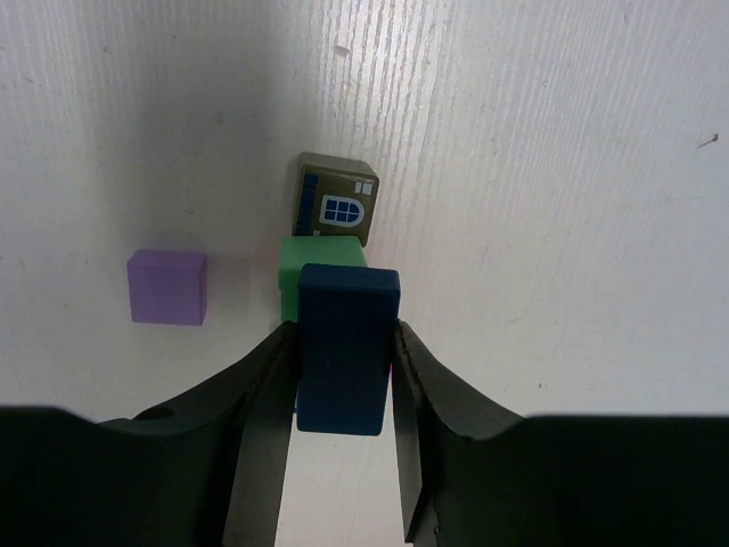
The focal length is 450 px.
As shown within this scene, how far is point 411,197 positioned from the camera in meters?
0.201

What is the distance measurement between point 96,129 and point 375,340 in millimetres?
136

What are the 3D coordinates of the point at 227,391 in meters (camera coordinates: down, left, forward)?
(0.021, 0.026, 0.085)

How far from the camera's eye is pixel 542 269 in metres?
0.227

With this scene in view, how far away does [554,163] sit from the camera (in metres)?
0.202

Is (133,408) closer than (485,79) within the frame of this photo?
No

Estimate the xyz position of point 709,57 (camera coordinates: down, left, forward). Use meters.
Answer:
(-0.096, -0.149, 0.191)

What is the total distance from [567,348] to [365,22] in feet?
0.647

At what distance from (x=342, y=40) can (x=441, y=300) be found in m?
0.126

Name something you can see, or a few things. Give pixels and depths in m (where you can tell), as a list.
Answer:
- green block [314,251]: 0.160 m
- dark blue block [344,354]: 0.141 m
- blue window [336,199]

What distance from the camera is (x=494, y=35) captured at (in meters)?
0.176

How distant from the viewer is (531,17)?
0.572 ft

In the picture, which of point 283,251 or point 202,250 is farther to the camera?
point 202,250

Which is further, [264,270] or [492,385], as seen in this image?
[492,385]

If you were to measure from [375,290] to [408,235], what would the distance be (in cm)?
8.1

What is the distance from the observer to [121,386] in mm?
224

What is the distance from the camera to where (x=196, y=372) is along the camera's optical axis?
22.6 cm

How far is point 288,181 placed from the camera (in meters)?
0.190
